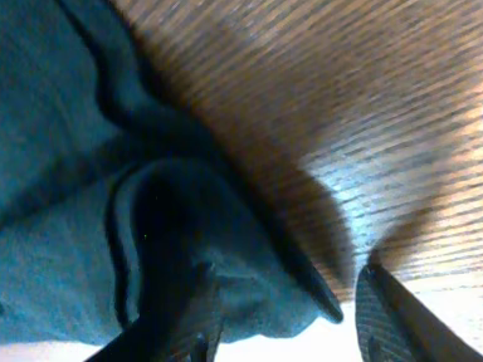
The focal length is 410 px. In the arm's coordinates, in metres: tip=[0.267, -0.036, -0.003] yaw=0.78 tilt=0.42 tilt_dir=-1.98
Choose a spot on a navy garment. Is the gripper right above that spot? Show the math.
Navy garment: at (37, 140)
Where the gripper would land: (290, 276)
Offset right in the image ≈ -0.074 m
Offset up in the image ≈ 0.021 m
Image right, in the arm's axes = (cos(yaw), sin(yaw)) = (cos(0.78), sin(0.78)) = (0.711, 0.703)
Image up, in the arm's axes = (-sin(yaw), cos(yaw)) = (-0.703, 0.711)
Move = offset right × image right + offset up × image up = -0.074 × (0.711, 0.703) + 0.021 × (-0.703, 0.711) = (-0.067, -0.037) m
Goal = tip + move = (0.267, -0.036) + (-0.067, -0.037) = (0.200, -0.073) m
Length of the move = √((-0.067)² + (-0.037)²) = 0.077 m
Lined up (within 0.02 m)? 0.077 ≥ 0.02, so no
